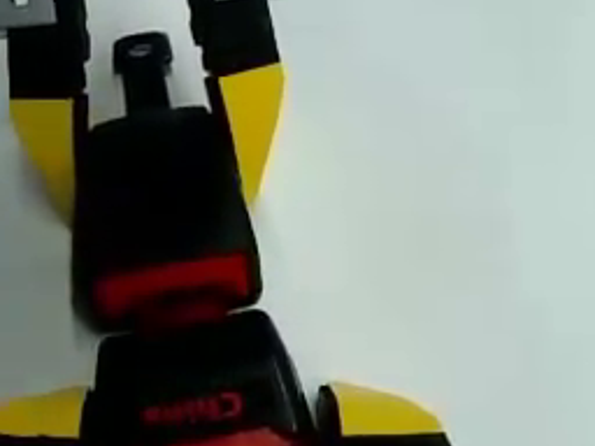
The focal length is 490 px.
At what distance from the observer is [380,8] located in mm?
267

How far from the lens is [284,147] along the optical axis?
7.60 inches

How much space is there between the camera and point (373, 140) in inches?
7.84

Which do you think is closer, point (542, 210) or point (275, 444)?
point (275, 444)

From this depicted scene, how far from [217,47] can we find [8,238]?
0.101m

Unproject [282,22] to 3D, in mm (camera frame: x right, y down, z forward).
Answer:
(-5, -108, 250)

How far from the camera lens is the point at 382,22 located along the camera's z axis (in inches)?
10.17

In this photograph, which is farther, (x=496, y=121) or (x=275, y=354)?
(x=496, y=121)

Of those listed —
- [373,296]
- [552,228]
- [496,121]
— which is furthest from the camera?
[496,121]

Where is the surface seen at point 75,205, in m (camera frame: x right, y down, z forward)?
(-0.069, -0.005, 0.142)

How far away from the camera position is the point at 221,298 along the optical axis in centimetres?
13.3

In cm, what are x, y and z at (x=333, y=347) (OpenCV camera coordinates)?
(1.2, 3.7, 14.5)

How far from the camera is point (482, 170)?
0.636 ft

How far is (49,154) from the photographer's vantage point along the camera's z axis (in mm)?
142

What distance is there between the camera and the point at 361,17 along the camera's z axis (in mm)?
259

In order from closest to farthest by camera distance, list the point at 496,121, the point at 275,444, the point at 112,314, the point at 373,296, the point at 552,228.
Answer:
the point at 275,444, the point at 112,314, the point at 373,296, the point at 552,228, the point at 496,121

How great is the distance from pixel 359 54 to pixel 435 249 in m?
0.116

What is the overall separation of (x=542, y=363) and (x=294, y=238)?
3.82 inches

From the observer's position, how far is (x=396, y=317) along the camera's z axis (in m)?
0.153

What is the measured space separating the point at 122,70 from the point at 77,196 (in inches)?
3.55

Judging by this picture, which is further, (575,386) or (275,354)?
(575,386)

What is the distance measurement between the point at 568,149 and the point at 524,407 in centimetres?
12.7

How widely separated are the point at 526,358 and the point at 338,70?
152 millimetres
